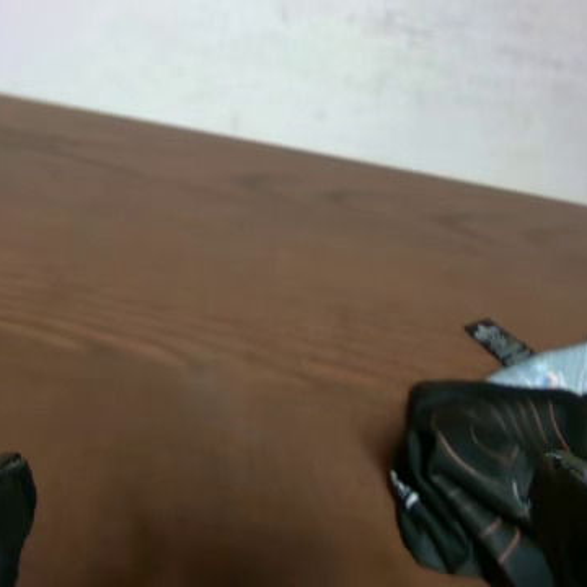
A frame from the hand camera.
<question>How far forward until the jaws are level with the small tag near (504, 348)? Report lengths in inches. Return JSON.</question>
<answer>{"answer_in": 9.8}</answer>
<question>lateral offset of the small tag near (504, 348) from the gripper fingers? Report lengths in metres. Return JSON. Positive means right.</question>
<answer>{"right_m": 0.155}</answer>
